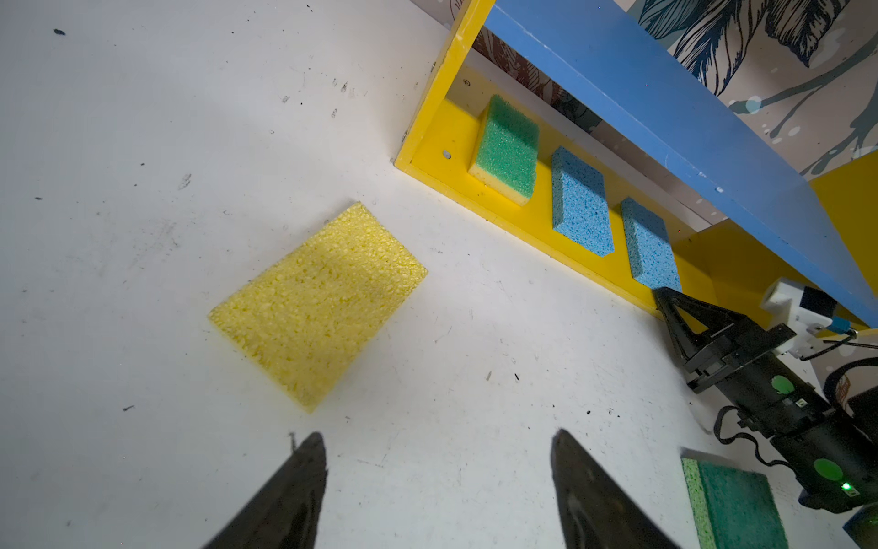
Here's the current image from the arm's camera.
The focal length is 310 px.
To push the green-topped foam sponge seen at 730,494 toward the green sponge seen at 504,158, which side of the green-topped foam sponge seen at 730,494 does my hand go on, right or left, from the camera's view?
right

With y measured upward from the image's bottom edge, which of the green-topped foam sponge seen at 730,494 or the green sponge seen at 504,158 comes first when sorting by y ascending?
the green-topped foam sponge

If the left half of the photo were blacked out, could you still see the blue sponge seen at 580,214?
yes

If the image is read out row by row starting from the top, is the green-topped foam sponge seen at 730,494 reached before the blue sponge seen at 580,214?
no

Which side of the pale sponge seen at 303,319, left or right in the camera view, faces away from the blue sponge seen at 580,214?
left

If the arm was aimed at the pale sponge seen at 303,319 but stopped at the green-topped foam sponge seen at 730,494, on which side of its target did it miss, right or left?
right

